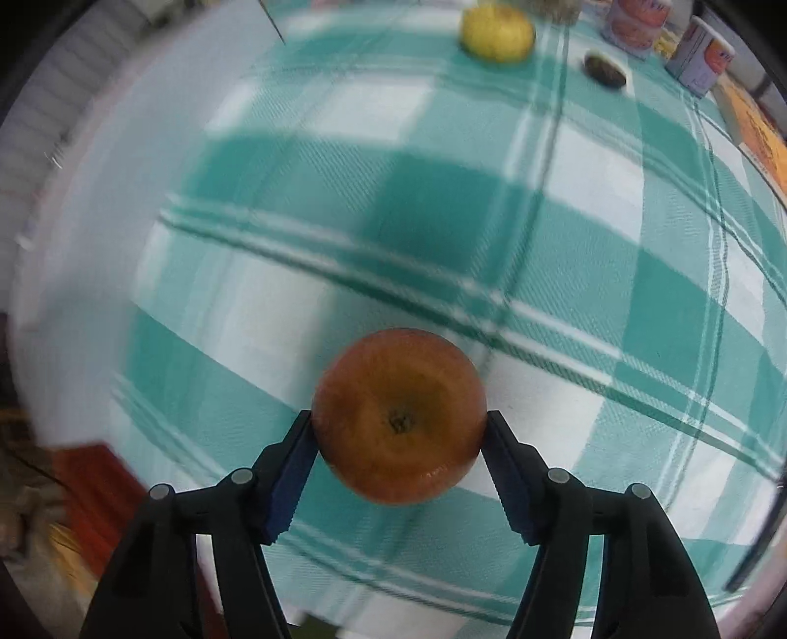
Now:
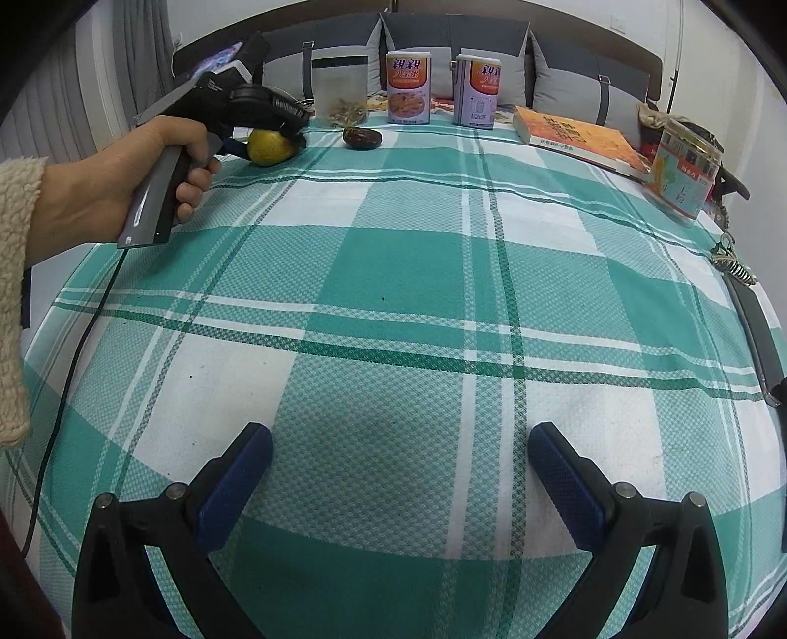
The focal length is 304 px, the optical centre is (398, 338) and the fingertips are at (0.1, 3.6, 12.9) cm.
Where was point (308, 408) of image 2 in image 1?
[602, 448]
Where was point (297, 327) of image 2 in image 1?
[606, 372]
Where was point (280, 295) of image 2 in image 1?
[591, 326]
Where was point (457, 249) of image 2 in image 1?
[702, 311]
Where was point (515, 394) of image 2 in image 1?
[690, 449]
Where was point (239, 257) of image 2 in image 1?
[538, 246]
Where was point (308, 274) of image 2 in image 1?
[613, 306]
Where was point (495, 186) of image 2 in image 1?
[725, 221]
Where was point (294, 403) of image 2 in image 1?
[594, 443]
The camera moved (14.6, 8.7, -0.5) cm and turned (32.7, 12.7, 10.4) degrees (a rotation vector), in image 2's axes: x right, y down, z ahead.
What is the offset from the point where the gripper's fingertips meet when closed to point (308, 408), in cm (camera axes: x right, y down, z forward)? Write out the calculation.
In image 1: (602, 448)
Lens distortion: too large to triangulate
Estimated depth ≈ 11.8 cm
Right of the camera ≈ -3.7 cm
Down from the camera ≈ 2.9 cm
From the fingertips = (right, down, depth) − fingertips = (-3.7, 2.9, 11.8) − (0.1, 3.6, 12.9) = (-3.8, -0.7, -1.1) cm
Between the fingers? maybe
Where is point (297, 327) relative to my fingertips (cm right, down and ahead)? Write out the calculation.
In image 1: (606, 372)
Lens distortion: too large to triangulate
Estimated depth ≈ 14.2 cm
Right of the camera ≈ -4.9 cm
Down from the camera ≈ -0.5 cm
From the fingertips = (right, down, depth) − fingertips = (-4.9, -0.5, 14.2) − (0.1, 3.6, 12.9) = (-5.0, -4.1, 1.3) cm
Between the fingers? no
